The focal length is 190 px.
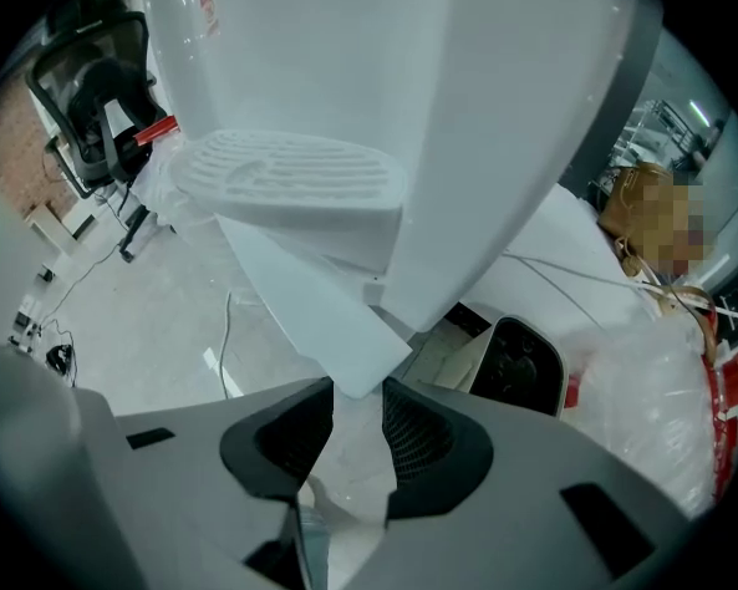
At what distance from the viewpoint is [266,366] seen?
16.74 inches

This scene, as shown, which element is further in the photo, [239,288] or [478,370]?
[239,288]

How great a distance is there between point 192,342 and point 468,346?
74.0cm

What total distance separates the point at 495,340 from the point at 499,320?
7.7 centimetres

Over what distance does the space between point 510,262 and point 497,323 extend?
117 mm

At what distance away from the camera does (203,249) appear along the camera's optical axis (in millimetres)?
304

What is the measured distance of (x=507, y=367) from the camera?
0.310 meters

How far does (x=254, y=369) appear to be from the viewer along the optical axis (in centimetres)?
41.9

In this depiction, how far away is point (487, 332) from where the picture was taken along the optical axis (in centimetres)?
29.8

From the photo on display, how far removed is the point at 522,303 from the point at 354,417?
0.438 m

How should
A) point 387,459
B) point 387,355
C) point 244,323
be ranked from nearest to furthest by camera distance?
point 387,355, point 387,459, point 244,323

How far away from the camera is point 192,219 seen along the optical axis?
9.33 inches

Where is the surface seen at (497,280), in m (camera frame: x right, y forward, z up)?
(0.261, 0.342, 0.027)

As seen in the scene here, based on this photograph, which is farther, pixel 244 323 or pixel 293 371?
pixel 244 323

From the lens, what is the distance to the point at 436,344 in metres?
0.485

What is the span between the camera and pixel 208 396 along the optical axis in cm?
36.6

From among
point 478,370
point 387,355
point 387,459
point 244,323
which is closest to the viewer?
point 387,355

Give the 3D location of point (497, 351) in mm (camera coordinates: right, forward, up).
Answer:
(257, 330, -114)

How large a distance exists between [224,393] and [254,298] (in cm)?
27.2

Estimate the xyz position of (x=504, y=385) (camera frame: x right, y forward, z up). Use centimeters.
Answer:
(26.0, 29.8, -17.3)

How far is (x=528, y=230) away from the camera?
24.7 centimetres

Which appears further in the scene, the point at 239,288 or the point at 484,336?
the point at 239,288
